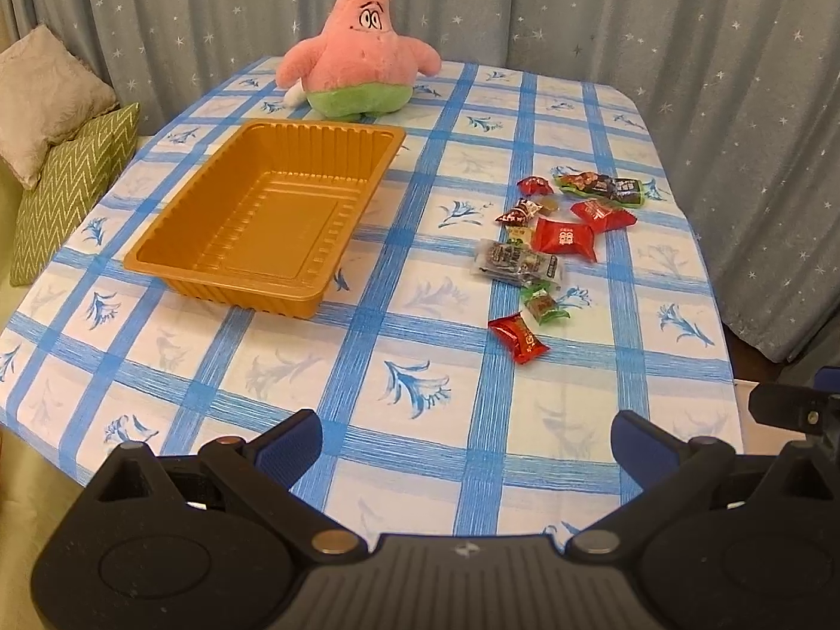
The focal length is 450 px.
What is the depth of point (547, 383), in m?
0.350
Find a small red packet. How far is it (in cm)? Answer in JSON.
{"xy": [518, 337], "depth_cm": 35.6}
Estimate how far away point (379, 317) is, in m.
0.380
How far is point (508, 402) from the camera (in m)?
0.336
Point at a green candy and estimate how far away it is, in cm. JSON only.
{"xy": [541, 304], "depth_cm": 38.6}
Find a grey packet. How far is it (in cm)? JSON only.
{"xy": [518, 262], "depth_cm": 40.7}
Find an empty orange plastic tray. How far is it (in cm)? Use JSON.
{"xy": [179, 238], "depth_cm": 37.7}
